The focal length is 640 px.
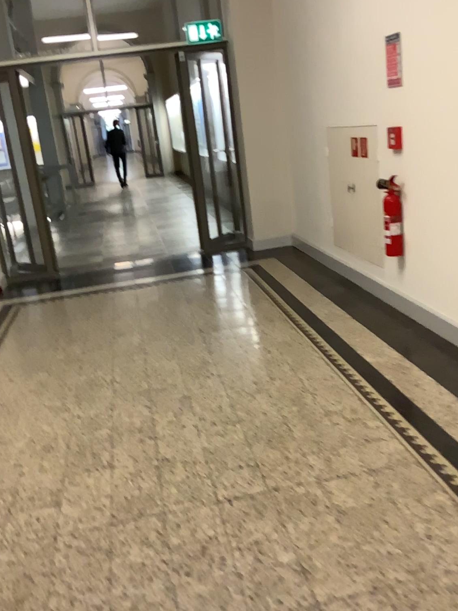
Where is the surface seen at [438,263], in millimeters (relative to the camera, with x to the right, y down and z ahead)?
(1222, -245, 3754)

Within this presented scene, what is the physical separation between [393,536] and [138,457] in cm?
117

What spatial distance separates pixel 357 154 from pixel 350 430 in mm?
2482

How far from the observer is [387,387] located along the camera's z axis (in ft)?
10.6

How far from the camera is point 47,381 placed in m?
3.87

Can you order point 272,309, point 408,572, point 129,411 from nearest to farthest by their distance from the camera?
point 408,572, point 129,411, point 272,309

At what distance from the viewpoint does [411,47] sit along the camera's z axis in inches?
141

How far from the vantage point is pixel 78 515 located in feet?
8.08

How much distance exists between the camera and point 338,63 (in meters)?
4.69

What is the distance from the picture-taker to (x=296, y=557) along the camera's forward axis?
6.86ft

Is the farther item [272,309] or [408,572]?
[272,309]

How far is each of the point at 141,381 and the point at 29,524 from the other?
1.33 metres

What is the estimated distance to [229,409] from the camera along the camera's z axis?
320 cm

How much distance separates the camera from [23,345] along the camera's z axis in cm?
462

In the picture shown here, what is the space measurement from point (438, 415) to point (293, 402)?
0.69 metres

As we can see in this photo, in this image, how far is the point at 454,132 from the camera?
10.9ft

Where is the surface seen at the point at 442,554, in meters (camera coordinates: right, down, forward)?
(0.66, 0.77, 2.02)

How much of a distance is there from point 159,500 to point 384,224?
2655 millimetres

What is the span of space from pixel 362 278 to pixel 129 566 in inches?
131

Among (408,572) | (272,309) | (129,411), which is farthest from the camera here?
(272,309)

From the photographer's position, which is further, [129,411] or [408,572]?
[129,411]

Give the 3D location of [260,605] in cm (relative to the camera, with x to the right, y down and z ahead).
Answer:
(9, 88, 191)
